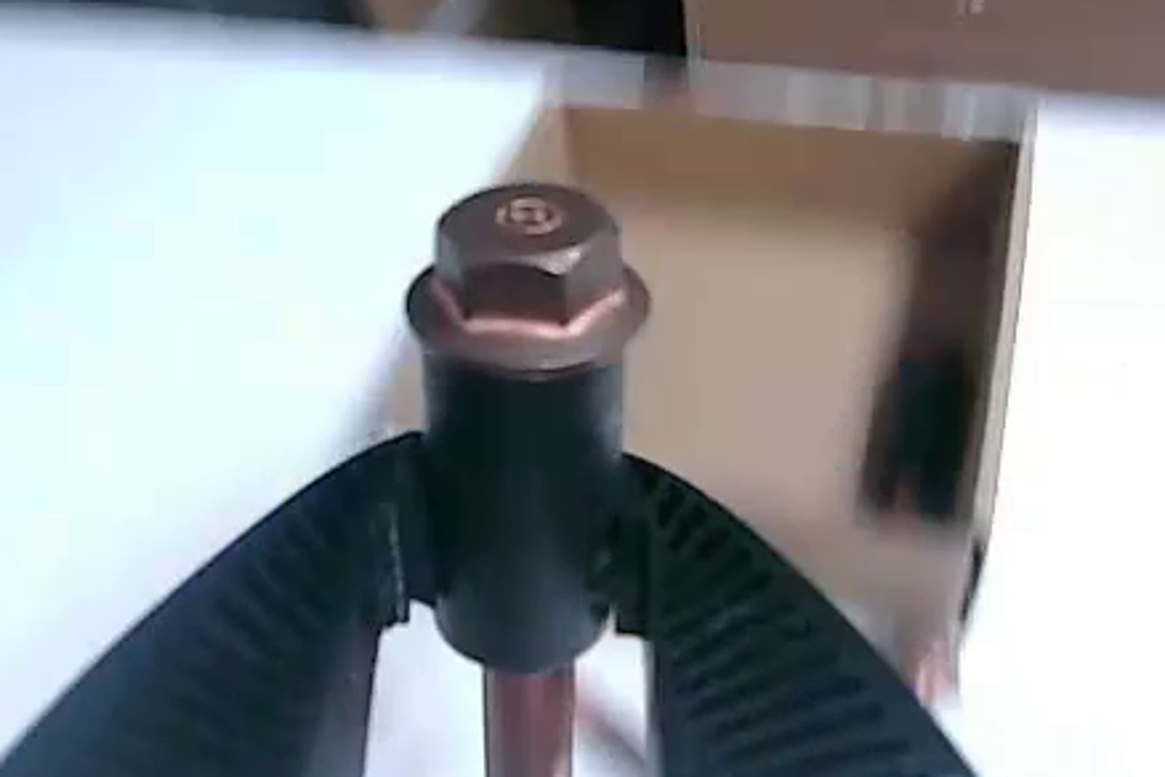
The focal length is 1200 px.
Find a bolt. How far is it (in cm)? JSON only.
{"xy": [530, 288], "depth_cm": 11.1}
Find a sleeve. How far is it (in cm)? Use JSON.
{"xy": [517, 464], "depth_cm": 11.9}
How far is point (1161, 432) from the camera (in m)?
0.34
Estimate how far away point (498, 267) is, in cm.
11.0
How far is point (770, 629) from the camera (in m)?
0.10
